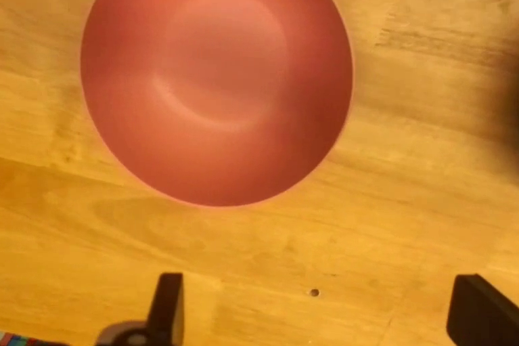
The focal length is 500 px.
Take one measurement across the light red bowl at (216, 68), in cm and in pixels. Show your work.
Actual size ≈ 17.0 cm
Edge pixels: (85, 99), (350, 99)
Size in the image = 350 − 85 = 265 px
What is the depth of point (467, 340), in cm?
14.9
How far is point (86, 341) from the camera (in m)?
0.545
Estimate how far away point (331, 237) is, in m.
0.432
